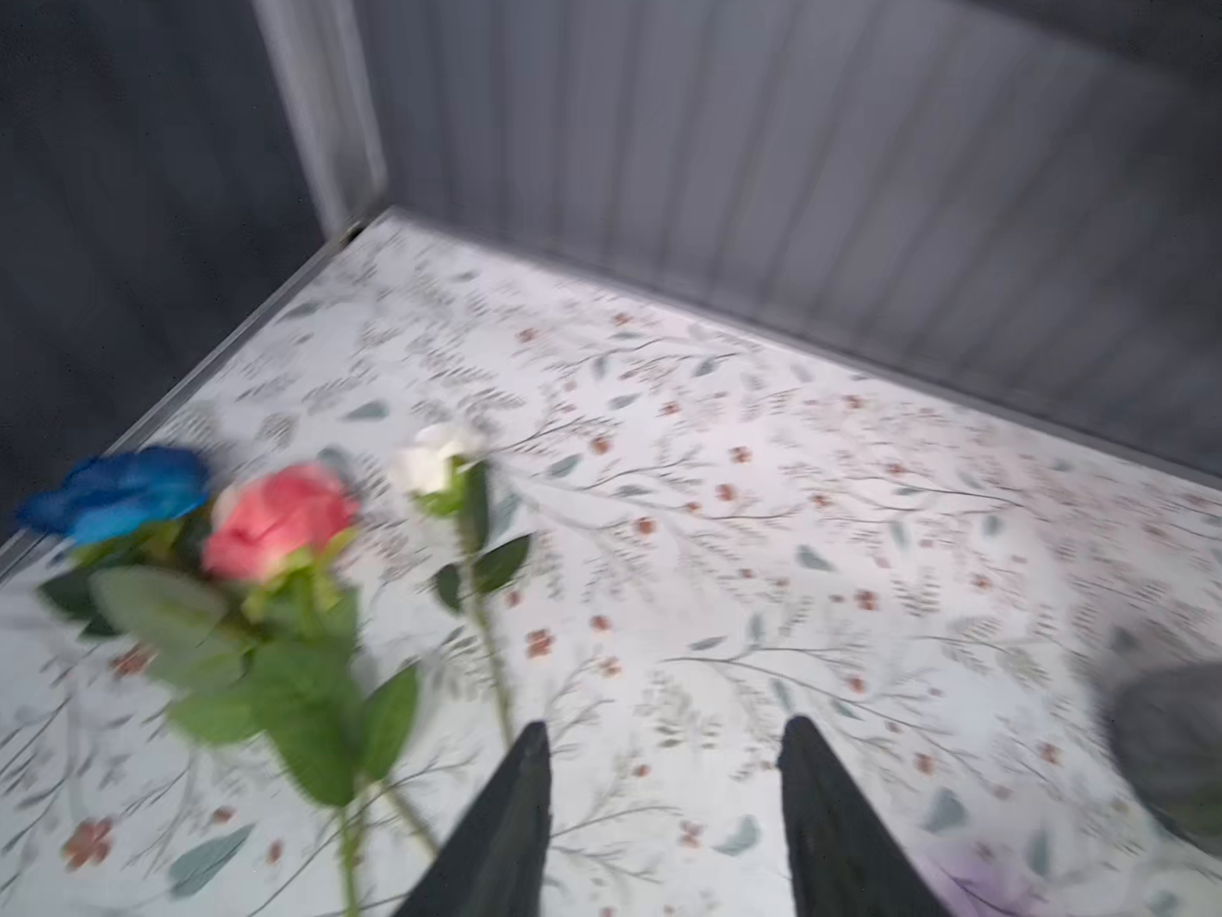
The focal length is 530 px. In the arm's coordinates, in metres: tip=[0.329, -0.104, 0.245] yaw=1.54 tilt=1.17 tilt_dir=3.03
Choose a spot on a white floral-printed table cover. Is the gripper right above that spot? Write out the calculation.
White floral-printed table cover: pixel (823, 546)
Going straight down, the gripper lands at: (568, 861)
Error right in the picture: about 0.175 m
Error up in the picture: about 0.185 m
Picture right, in the arm's axes = (cos(yaw), sin(yaw)) = (cos(1.54), sin(1.54)) = (0.031, 1.000)
Picture up, in the arm's axes = (-sin(yaw), cos(yaw)) = (-1.000, 0.031)
Move = error right * picture right + error up * picture up = 0.175 * (0.031, 1.000) + 0.185 * (-1.000, 0.031) = (-0.180, 0.181) m
Goal = tip + move = (0.329, -0.104) + (-0.180, 0.181) = (0.149, 0.077) m
Distance to move = sqrt((-0.180)^2 + 0.181^2) = 0.255 m
Lined up (within 0.02 m)? 0.255 >= 0.02, so no
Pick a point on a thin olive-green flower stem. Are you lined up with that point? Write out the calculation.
Thin olive-green flower stem: pixel (406, 810)
Going straight down, the gripper lands at: (568, 861)
Error right in the picture: about -0.083 m
Error up in the picture: about 0.019 m
Picture right, in the arm's axes = (cos(yaw), sin(yaw)) = (cos(1.54), sin(1.54)) = (0.031, 1.000)
Picture up, in the arm's axes = (-sin(yaw), cos(yaw)) = (-1.000, 0.031)
Move = error right * picture right + error up * picture up = -0.083 * (0.031, 1.000) + 0.019 * (-1.000, 0.031) = (-0.022, -0.082) m
Goal = tip + move = (0.329, -0.104) + (-0.022, -0.082) = (0.307, -0.186) m
Distance to move = sqrt((-0.022)^2 + (-0.082)^2) = 0.085 m
Lined up (within 0.02 m)? 0.085 >= 0.02, so no
